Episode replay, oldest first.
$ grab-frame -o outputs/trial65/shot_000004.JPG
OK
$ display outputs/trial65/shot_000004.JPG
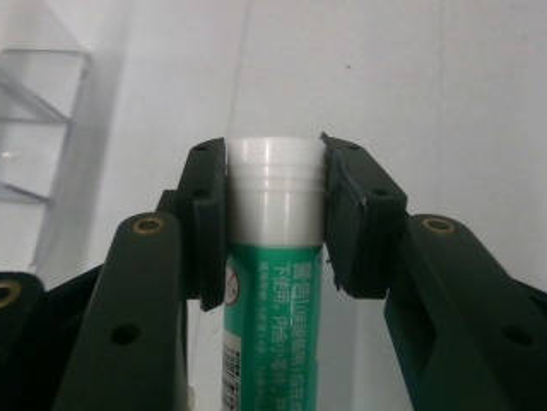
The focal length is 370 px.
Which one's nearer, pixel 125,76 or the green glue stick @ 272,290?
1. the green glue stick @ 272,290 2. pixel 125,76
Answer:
1. the green glue stick @ 272,290
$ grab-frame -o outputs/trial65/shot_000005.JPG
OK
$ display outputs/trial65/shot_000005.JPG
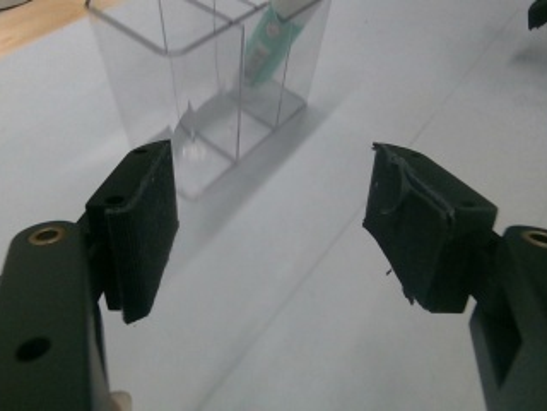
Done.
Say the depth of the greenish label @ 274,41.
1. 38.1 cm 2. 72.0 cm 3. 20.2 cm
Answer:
3. 20.2 cm
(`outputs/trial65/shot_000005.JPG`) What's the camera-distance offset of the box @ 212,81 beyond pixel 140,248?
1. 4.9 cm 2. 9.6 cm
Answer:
2. 9.6 cm
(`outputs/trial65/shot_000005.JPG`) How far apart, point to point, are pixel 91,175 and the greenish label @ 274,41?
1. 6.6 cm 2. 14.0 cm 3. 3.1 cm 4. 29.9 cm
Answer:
2. 14.0 cm
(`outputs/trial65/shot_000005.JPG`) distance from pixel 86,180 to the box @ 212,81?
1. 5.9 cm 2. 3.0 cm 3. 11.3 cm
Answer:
3. 11.3 cm
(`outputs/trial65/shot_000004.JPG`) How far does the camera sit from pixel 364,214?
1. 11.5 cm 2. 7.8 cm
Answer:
2. 7.8 cm
